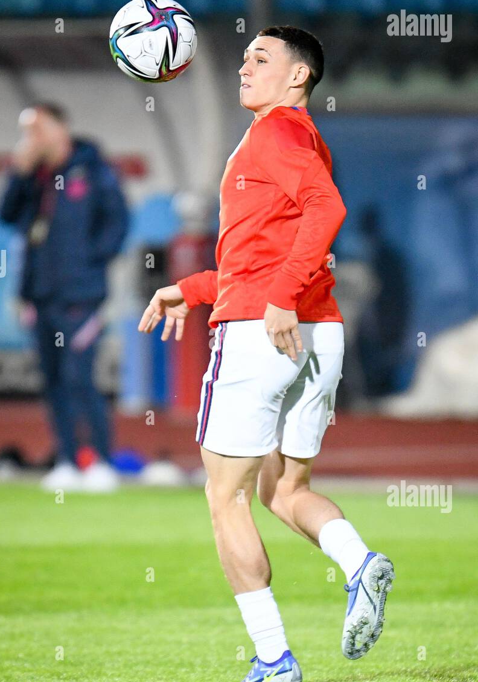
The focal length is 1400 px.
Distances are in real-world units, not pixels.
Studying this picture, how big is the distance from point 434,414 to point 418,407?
238 mm

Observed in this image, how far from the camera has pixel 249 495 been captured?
420 cm

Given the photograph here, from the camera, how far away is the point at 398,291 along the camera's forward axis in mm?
15988

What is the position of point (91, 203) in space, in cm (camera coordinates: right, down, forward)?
(-114, -107, 1082)

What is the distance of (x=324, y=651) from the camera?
4808 millimetres

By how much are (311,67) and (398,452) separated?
9534mm

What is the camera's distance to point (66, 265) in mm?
10750

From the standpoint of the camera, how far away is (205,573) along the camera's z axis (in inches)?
266

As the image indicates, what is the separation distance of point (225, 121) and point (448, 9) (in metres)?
2.85

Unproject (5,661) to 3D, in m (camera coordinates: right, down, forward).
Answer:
(-0.78, 1.07, 4.64)

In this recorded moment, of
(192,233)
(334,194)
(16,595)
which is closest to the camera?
(334,194)

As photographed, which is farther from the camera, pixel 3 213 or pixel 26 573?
pixel 3 213

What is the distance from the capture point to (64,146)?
35.4ft

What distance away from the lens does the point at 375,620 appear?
3899 mm

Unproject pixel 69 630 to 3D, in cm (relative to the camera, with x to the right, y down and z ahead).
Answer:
(-64, 110, 527)

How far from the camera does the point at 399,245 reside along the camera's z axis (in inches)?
636

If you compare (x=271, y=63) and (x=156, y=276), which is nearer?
(x=271, y=63)

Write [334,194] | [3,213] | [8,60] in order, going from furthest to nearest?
[8,60] → [3,213] → [334,194]

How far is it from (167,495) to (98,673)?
6.02 m

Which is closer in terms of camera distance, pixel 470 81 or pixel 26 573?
pixel 26 573

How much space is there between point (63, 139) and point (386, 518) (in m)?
3.95

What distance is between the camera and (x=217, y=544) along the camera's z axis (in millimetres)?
4153

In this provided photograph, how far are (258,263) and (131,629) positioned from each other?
1813 mm
